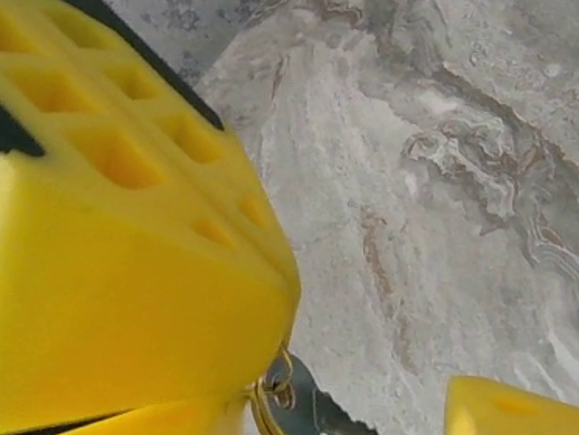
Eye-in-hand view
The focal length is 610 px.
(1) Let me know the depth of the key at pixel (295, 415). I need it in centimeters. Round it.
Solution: Maybe 9 cm.
